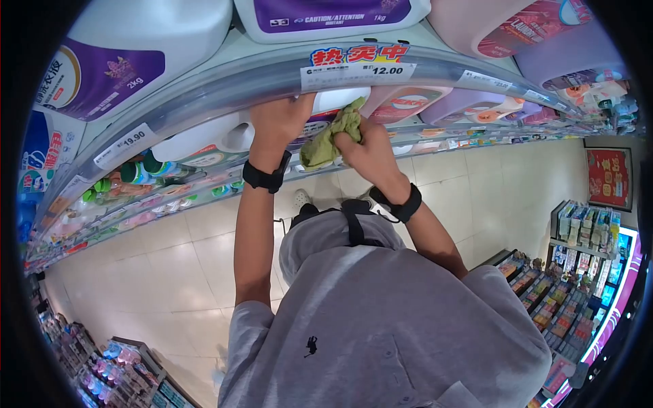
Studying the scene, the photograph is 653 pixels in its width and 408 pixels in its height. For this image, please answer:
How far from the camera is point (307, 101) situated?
221 mm

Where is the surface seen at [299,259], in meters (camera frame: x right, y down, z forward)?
(-0.077, 0.110, 0.427)

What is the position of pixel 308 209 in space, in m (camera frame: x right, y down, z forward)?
(-0.176, 0.012, 1.317)

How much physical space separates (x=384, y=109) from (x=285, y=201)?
113.8cm

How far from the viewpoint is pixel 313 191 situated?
4.680 feet

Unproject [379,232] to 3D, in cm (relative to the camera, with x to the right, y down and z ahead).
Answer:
(10.0, 6.0, 47.9)

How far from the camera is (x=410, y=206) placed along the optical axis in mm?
311

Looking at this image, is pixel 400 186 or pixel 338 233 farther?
pixel 338 233

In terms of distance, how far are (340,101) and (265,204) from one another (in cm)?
19.2

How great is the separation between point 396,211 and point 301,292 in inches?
7.60

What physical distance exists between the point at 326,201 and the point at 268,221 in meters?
1.168

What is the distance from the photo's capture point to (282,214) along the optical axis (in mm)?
1429

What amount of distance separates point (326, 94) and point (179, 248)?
1648 mm

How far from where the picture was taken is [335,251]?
372 mm

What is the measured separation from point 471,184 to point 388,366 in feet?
6.572

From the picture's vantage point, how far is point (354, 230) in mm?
436

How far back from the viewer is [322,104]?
27.4 centimetres

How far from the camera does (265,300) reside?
32.5 cm

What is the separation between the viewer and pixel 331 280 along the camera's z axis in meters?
0.307
